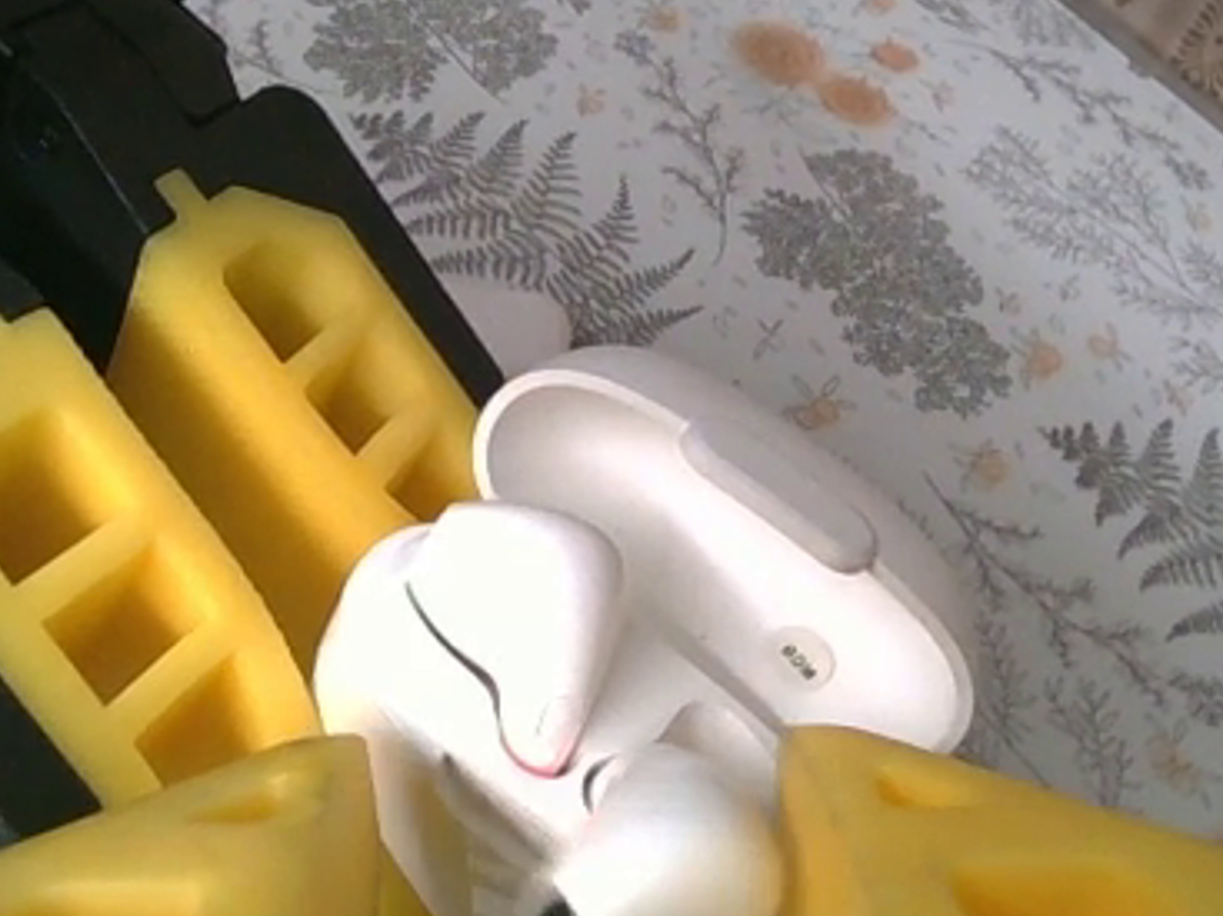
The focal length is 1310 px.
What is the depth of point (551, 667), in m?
0.092
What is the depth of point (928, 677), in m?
0.098
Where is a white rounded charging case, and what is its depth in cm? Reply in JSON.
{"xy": [778, 601], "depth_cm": 10.0}
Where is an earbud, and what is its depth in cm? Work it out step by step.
Position in the image: (521, 584)
Endpoints: (467, 505), (594, 700)
Size in pixels = √((594 - 467)² + (700 - 505)²) = 233 px
Real size ≈ 1.7 cm
Depth = focal length × real size / size in pixels = 1310 × 1.7 / 233 = 9.6 cm
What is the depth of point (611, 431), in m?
0.103
